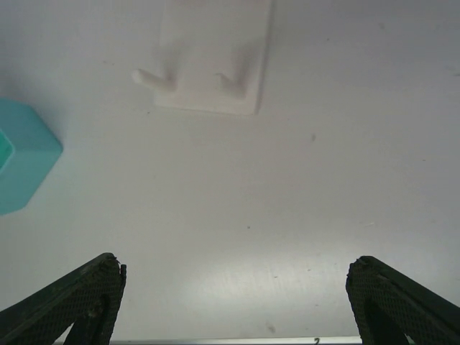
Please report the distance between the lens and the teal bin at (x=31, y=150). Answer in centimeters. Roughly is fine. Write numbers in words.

thirty-four centimetres

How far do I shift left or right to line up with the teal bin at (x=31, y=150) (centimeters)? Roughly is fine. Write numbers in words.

twenty-five centimetres to the left

